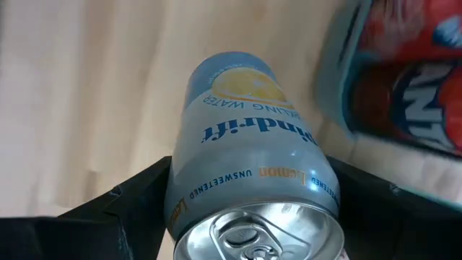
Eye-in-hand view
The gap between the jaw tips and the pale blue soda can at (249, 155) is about 1.5in.
